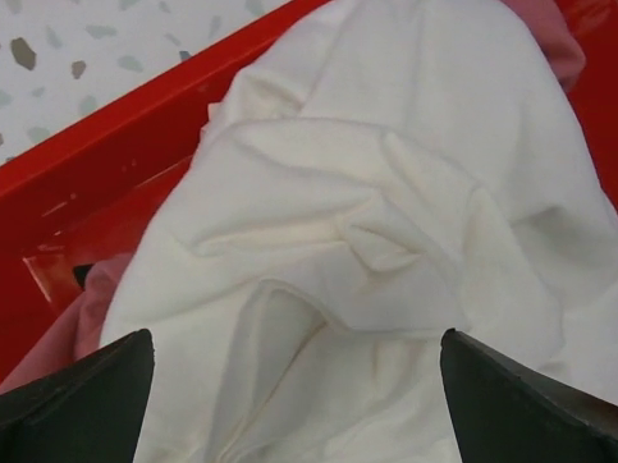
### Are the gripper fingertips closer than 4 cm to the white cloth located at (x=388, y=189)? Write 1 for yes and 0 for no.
0

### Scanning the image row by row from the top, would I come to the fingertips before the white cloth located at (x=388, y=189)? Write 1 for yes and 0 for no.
0

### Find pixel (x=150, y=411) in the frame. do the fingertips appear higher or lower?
higher

